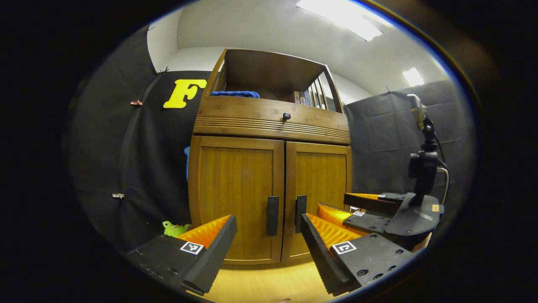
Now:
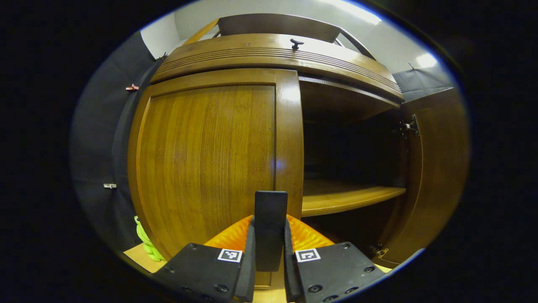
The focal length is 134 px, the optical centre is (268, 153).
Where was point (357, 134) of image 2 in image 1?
hidden
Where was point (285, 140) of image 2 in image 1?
[277, 176]
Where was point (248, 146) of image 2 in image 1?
[262, 179]
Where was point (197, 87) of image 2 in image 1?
[234, 148]
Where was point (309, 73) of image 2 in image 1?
[290, 139]
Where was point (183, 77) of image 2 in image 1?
[223, 138]
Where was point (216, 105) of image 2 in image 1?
[246, 160]
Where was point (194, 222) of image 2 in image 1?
[235, 214]
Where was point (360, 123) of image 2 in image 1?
hidden
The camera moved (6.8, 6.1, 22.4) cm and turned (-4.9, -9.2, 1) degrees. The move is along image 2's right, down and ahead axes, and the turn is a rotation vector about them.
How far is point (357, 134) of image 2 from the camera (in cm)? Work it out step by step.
In image 1: hidden, so can't triangulate
Depth ~ 38.7 cm
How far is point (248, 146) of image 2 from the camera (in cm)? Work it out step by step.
In image 1: (262, 179)
Lens distortion: small
Corrected for the turn = (262, 179) rotated by (4.9, 9.2, -1) degrees = (284, 167)
Shift in x = 284 - 248 = 36 px
Pixels from centre = 284 - 268 = 16 px
Depth = (focal length * move right - pixels from centre * move ahead) / shift = (134 * 6.8 - 16 * 22.4) / 36 = (911.2 - 358.4) / 36 = 552.8 / 36 = 15.4 cm
